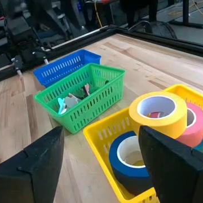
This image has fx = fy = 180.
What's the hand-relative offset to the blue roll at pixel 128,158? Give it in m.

0.037 right, then 0.076 down, then 0.075 forward

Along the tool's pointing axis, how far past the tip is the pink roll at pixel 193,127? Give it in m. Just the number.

0.079

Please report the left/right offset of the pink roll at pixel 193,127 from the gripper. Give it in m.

0.105 right

